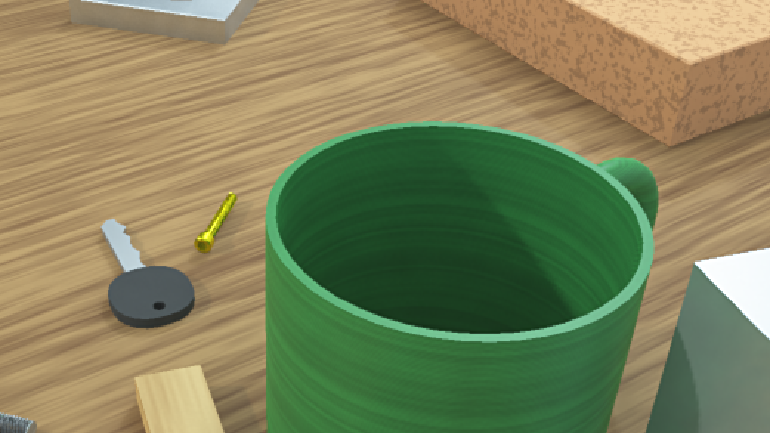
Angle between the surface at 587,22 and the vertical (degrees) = 0
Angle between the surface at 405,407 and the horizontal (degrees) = 90
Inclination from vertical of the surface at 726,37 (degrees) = 90
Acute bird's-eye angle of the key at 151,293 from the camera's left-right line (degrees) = 62
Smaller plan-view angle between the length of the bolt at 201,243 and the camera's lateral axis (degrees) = 77
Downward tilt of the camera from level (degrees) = 34
